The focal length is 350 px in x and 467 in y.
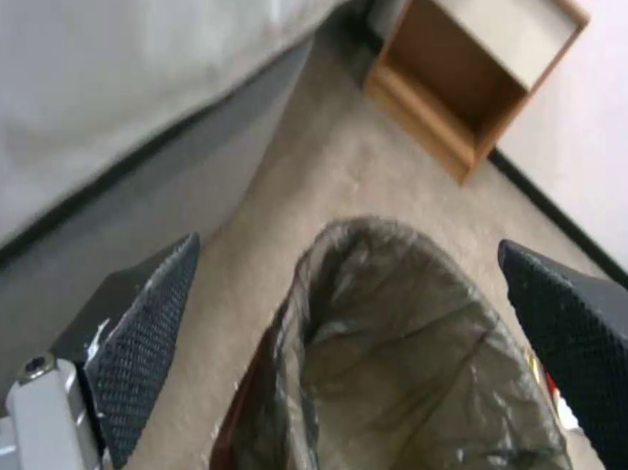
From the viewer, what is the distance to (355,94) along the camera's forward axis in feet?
3.428

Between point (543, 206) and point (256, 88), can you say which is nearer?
point (256, 88)

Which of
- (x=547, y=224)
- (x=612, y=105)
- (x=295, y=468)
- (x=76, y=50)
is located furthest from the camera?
(x=547, y=224)

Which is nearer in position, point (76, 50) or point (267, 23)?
point (76, 50)

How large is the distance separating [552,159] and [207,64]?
4.644 feet

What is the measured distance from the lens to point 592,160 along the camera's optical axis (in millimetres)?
1230

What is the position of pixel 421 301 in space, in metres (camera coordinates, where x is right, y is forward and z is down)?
(0.099, 0.330, 0.046)

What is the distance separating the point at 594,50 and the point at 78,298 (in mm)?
1398

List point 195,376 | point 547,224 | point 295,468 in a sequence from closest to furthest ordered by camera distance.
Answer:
point 295,468, point 195,376, point 547,224

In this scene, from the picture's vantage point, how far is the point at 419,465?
378 mm

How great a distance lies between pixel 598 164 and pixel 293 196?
1148 mm

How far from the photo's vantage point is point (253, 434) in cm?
22.0

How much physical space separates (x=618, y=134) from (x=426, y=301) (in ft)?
4.104

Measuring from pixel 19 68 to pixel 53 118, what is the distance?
26 mm

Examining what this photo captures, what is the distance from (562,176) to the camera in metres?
1.286

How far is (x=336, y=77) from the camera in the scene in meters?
1.032

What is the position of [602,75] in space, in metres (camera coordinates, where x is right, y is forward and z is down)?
(0.888, 1.117, -0.369)

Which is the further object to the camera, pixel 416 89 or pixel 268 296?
pixel 416 89

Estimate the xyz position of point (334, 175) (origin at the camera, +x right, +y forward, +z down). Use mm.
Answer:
(46, 791, -99)

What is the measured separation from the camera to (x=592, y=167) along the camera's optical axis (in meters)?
1.239

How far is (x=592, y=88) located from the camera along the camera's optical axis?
1.141 metres

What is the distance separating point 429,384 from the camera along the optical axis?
0.366 meters

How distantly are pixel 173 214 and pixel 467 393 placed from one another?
1.074 ft
